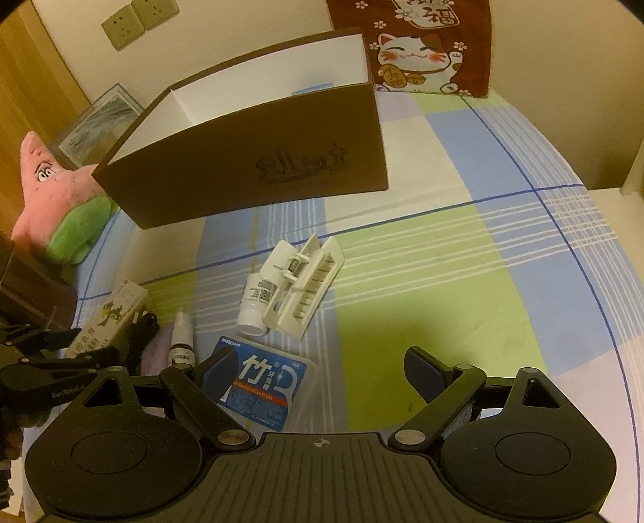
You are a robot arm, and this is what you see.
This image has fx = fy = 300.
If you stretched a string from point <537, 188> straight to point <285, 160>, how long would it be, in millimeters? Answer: 261 mm
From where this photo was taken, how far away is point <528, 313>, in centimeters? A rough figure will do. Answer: 19 cm
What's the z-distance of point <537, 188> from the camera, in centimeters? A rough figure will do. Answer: 24 cm
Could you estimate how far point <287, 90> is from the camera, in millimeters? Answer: 416 mm
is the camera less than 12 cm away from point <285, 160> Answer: No
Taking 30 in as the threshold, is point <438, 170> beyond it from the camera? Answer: No
